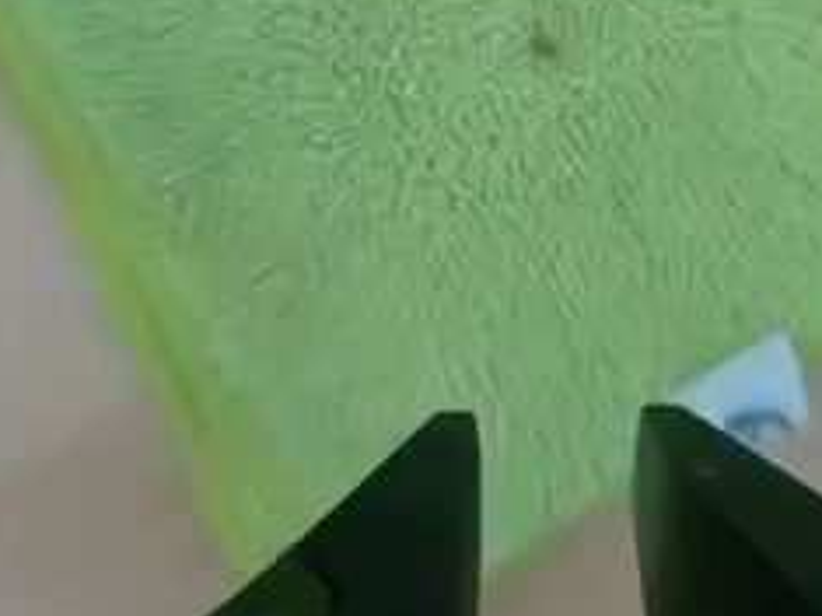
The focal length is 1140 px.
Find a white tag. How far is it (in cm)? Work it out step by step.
Pixel: (746, 390)
Edges: (724, 362), (771, 444)
Size in pixels = √((771 − 724)² + (444 − 362)²) = 95 px
Actual size ≈ 1.4 cm
Depth = focal length × actual size ÷ size in pixels = 1140 × 1.4 ÷ 95 = 16.8 cm
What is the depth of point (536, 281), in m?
0.16
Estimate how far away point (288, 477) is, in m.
0.16
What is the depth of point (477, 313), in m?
0.16
